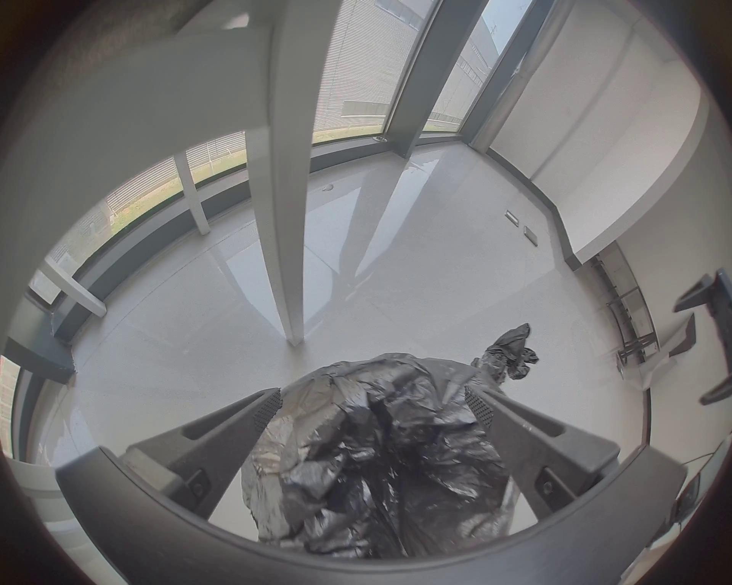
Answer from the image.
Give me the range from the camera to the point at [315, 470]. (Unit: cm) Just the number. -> 9.4
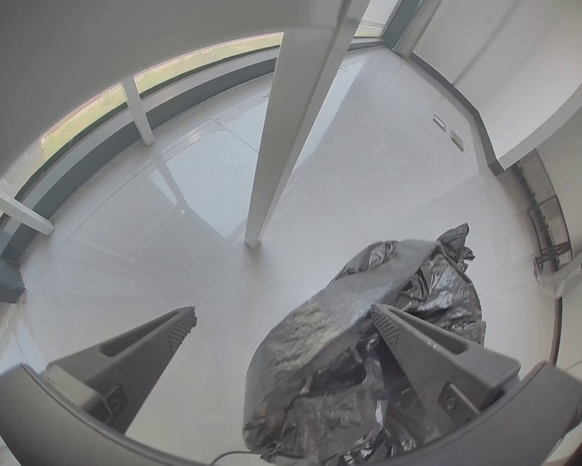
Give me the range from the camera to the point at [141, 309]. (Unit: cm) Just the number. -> 27.5
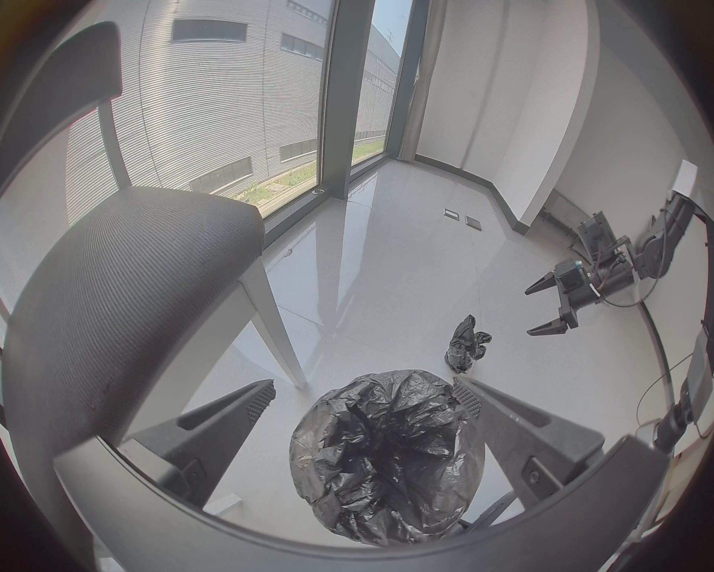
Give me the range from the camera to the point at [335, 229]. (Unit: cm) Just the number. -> 89.9
